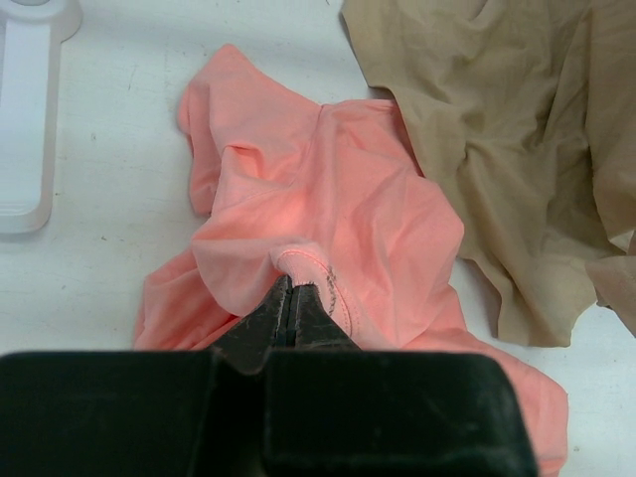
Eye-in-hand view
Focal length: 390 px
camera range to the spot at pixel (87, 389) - 3.3 cm.
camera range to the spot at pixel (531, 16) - 43.8 cm.
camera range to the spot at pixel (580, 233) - 41.3 cm.
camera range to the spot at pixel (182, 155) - 31.9 cm.
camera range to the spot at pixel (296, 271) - 14.1 cm.
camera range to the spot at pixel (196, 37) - 34.4 cm.
